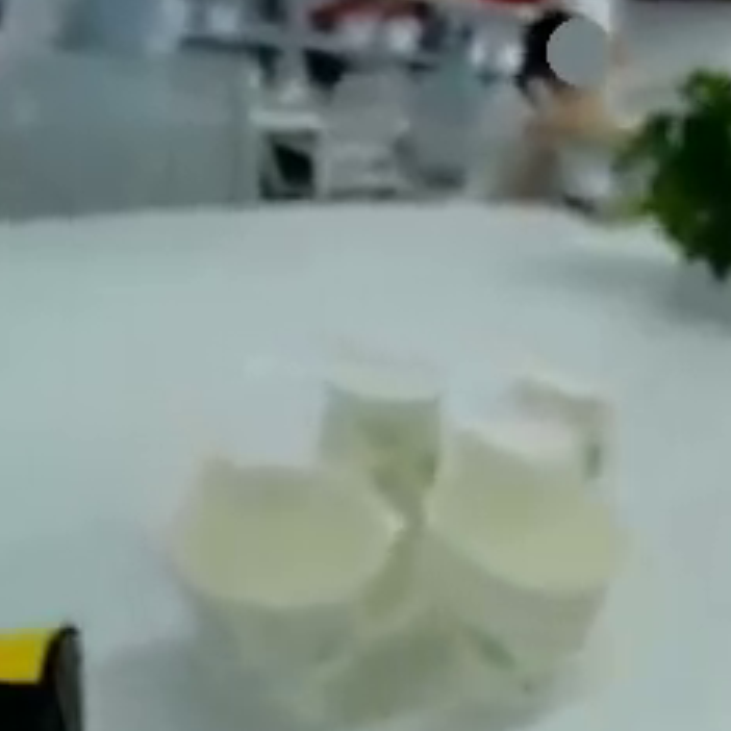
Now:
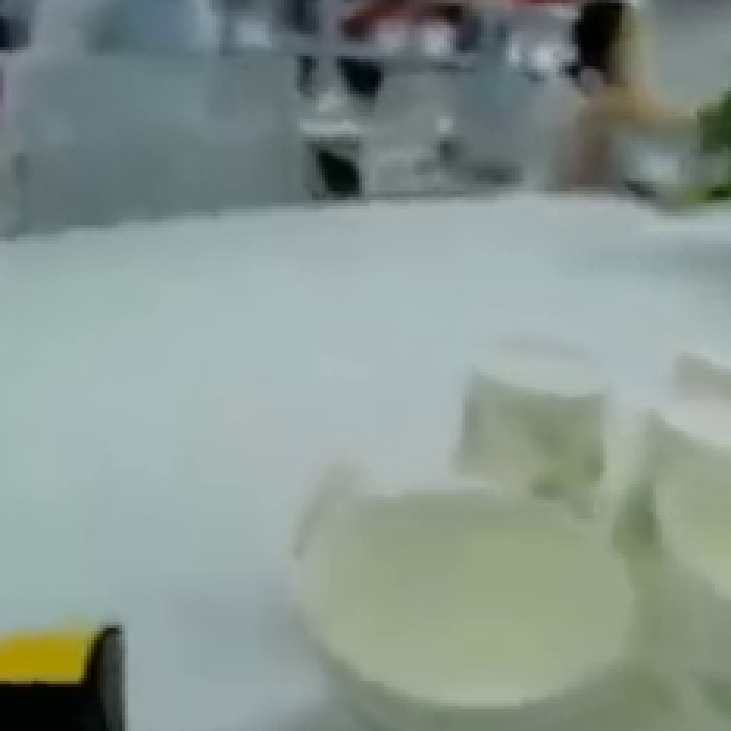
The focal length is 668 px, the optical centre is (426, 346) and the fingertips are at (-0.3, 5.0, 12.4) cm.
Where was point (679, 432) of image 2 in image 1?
[486, 440]
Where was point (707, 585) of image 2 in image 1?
[479, 566]
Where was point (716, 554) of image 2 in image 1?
[487, 542]
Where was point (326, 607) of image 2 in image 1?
[190, 553]
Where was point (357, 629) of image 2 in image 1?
[212, 570]
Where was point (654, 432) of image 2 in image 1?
[467, 439]
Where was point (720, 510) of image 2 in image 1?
[495, 508]
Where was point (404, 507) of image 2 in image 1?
[254, 478]
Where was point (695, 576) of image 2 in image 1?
[469, 558]
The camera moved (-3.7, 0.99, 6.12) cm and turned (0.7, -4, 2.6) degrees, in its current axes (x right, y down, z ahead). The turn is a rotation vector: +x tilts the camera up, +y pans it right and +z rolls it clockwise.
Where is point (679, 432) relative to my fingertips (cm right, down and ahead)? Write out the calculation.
Same point in image 1: (486, 440)
Lens distortion: too large to triangulate
Depth by eye ≈ 20.8 cm
Right of the camera ≈ 8.3 cm
Down from the camera ≈ 2.8 cm
Offset = (right, down, depth) - fingertips = (8.3, 2.8, 20.8) - (-0.3, 5.0, 12.4) = (8.6, -2.2, 8.4) cm
Would closing now pinch that exact spot? no
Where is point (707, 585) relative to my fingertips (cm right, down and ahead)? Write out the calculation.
Same point in image 1: (479, 566)
Lens distortion: too large to triangulate
Depth by eye ≈ 14.6 cm
Right of the camera ≈ 6.9 cm
Down from the camera ≈ 5.9 cm
Offset = (right, down, depth) - fingertips = (6.9, 5.9, 14.6) - (-0.3, 5.0, 12.4) = (7.2, 0.9, 2.2) cm
Would closing now pinch that exact spot? no
